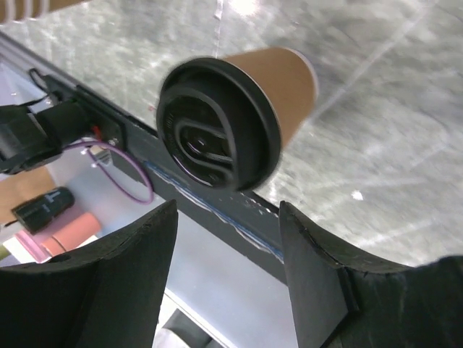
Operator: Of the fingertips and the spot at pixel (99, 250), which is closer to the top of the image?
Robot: the fingertips
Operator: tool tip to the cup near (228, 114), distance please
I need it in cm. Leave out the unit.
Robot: 4.8
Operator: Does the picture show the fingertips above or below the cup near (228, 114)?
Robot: below
